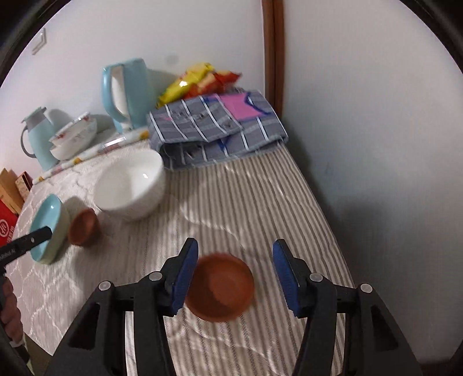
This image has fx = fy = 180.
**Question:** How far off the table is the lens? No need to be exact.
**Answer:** approx. 21 cm

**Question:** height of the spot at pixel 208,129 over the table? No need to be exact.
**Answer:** approx. 4 cm

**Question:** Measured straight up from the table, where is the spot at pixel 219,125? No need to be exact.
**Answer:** approx. 4 cm

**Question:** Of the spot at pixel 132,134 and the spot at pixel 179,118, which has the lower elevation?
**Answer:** the spot at pixel 132,134

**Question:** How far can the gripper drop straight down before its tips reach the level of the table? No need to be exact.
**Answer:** approx. 8 cm

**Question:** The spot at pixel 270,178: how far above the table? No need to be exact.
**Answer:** approx. 0 cm

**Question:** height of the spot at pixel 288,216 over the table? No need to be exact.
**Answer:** approx. 0 cm

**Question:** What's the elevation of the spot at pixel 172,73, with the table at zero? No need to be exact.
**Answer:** approx. 12 cm

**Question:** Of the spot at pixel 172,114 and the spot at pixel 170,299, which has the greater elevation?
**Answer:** the spot at pixel 170,299

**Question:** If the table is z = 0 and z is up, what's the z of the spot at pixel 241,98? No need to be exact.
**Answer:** approx. 7 cm

